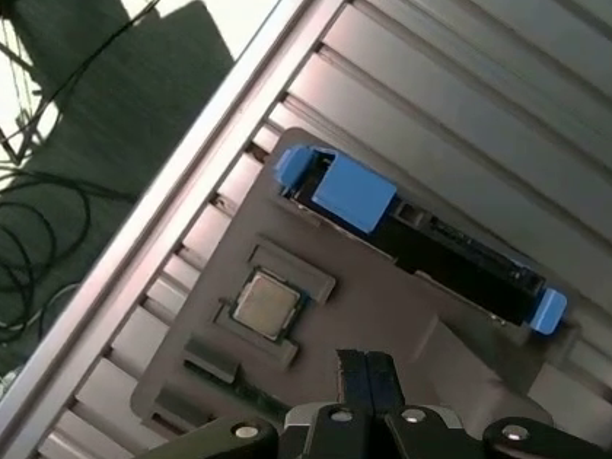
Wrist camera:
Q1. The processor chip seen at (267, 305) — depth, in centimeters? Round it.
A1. 35 centimeters.

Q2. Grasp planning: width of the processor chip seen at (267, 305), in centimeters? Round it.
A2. 3 centimeters.

